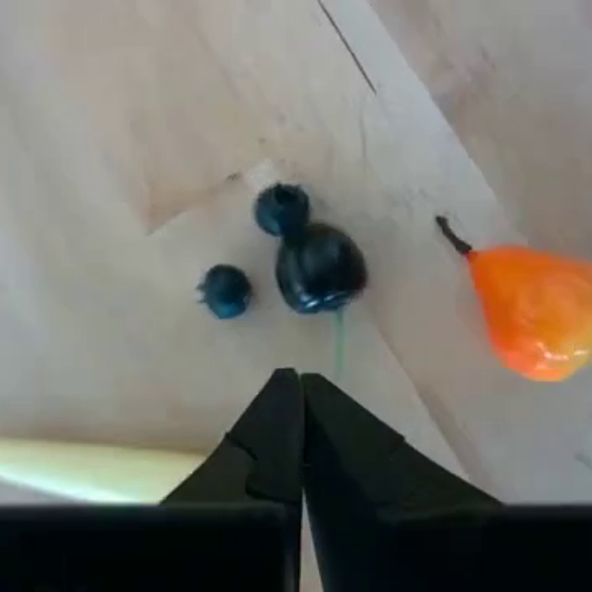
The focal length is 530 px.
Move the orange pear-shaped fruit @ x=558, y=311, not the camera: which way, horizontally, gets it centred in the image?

left

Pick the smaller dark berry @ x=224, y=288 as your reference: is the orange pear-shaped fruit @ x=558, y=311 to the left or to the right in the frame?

right

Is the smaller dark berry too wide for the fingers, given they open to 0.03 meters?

no

